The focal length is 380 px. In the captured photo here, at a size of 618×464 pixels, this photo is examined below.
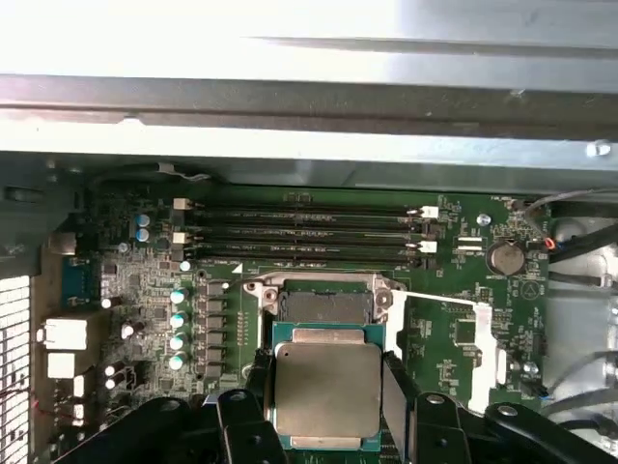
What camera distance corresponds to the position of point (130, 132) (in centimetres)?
9.3

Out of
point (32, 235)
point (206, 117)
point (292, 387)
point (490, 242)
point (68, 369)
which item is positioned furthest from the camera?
point (490, 242)

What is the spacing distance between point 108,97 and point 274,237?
0.156 meters

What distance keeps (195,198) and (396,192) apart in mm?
128

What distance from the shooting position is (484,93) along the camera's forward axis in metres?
0.092

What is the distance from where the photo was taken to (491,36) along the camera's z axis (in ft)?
0.845

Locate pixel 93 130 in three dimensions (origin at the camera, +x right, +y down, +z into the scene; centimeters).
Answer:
(-5.3, -2.7, 9.3)

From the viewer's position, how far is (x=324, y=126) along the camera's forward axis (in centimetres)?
9.3

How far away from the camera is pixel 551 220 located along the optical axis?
0.858 ft

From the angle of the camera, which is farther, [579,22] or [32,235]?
[579,22]

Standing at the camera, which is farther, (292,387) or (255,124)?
(292,387)

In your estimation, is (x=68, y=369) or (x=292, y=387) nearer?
(x=292, y=387)

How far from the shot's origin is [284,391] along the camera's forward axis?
5.88 inches

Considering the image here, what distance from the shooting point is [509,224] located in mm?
244

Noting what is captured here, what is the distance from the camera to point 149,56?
0.259 meters

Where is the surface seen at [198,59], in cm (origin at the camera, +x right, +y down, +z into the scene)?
(-7.4, -12.2, 25.9)

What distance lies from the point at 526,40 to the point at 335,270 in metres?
0.203

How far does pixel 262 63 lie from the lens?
0.260 metres

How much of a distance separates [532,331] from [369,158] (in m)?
0.217

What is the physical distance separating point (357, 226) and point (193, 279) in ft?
0.361

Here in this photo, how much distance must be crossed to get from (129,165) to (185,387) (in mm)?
146

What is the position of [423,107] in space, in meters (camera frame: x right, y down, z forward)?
(0.028, -0.032, 0.092)

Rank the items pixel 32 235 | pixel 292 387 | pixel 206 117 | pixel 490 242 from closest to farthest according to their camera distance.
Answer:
pixel 206 117, pixel 292 387, pixel 32 235, pixel 490 242
